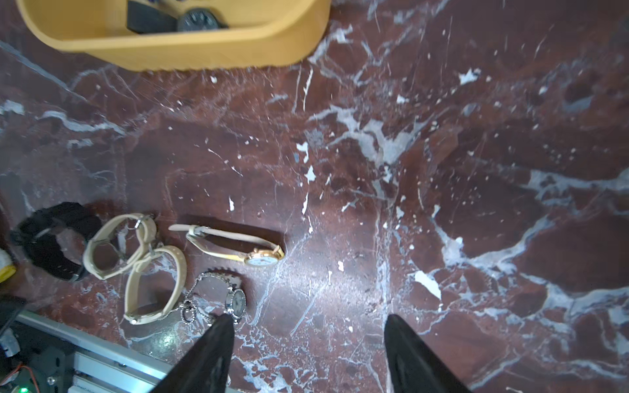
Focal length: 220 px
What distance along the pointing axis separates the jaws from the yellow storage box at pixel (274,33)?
9.9 centimetres
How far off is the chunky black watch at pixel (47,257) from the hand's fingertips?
32.1 centimetres
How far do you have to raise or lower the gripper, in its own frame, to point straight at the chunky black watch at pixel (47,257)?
7.4 centimetres down
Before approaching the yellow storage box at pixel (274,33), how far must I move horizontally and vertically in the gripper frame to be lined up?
2.2 centimetres to the left, 11.1 centimetres up
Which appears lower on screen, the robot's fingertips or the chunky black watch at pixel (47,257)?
the robot's fingertips
